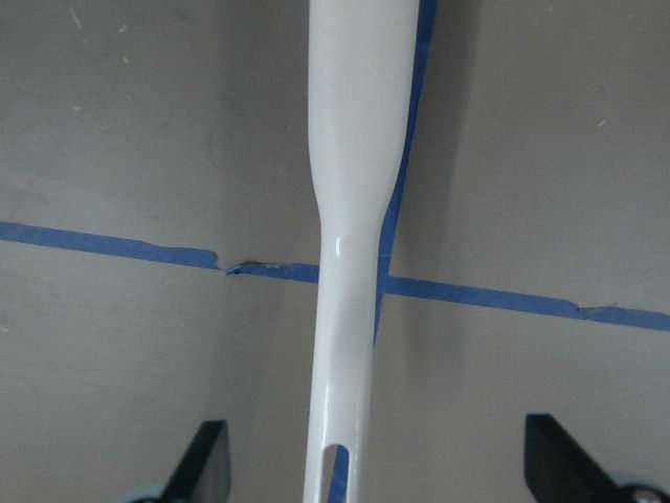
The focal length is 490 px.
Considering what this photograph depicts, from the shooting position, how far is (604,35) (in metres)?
0.218

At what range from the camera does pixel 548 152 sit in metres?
0.234

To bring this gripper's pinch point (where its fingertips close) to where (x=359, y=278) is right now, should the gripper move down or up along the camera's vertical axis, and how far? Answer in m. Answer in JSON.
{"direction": "up", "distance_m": 0.048}

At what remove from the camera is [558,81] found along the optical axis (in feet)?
0.736

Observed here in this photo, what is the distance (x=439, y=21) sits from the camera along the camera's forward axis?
8.56 inches

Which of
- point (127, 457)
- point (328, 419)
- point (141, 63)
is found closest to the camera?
point (328, 419)

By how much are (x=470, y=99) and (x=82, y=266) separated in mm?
213

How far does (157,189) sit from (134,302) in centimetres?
6.4

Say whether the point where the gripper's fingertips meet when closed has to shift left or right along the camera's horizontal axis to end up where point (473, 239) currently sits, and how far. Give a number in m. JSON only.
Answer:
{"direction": "right", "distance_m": 0.058}

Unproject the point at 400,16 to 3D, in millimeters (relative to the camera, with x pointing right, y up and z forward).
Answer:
(23, 86, 176)

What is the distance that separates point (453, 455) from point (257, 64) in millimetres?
239

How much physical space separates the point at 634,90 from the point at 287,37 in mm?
163

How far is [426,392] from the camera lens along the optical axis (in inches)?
10.74

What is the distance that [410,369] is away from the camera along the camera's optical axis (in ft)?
0.881

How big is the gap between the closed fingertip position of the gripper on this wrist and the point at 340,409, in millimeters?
32

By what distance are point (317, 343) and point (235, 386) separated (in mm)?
102

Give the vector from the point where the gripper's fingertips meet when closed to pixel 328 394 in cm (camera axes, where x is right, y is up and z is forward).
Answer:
(-1.5, 0.3, 2.9)

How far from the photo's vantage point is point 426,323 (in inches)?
10.25

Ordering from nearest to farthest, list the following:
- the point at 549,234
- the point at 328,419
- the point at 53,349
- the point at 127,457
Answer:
the point at 328,419 → the point at 549,234 → the point at 53,349 → the point at 127,457

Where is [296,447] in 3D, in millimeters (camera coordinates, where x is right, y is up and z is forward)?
(-23, -114, 285)

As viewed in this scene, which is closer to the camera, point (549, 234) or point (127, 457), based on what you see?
point (549, 234)

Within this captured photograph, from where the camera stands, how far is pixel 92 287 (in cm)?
25.7

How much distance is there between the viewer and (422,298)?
25.6 cm

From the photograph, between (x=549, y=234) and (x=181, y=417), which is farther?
(x=181, y=417)

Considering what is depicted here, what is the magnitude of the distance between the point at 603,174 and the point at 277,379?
200 mm

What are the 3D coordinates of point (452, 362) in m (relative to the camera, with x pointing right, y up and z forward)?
(0.064, -0.060, 0.267)

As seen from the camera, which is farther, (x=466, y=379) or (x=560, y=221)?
(x=466, y=379)
